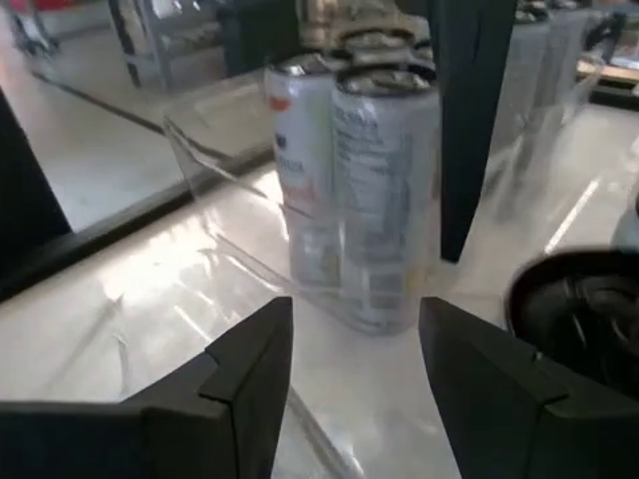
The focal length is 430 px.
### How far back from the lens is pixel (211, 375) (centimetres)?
about 7 cm

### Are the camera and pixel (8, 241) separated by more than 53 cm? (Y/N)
Y

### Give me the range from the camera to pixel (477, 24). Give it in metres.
about 0.09 m

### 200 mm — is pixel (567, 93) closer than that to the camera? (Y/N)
N

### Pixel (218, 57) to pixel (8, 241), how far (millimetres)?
about 3486 mm

